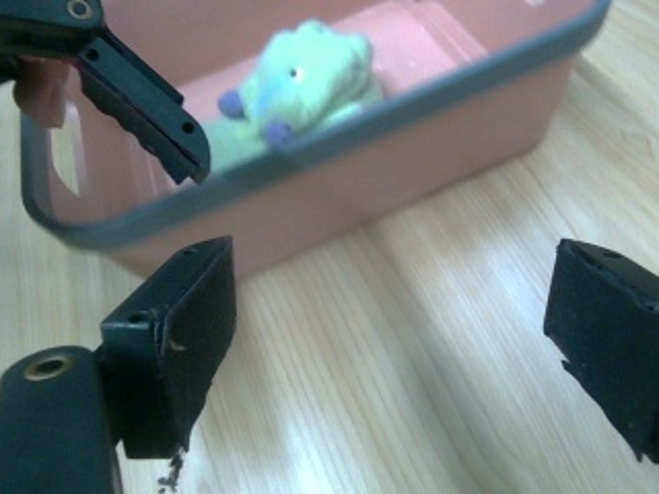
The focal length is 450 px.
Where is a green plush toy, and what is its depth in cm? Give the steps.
Pixel: (309, 87)
Endpoints: (224, 113), (371, 50)
Apparent span = √((371 - 224)² + (113 - 50)²) = 160 px
Real span ≈ 9.1 cm
Depth = focal length · real span / apparent span = 450 · 9.1 / 160 = 25.6 cm
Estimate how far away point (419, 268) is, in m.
0.23
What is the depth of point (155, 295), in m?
0.07
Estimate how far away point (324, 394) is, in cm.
21.1
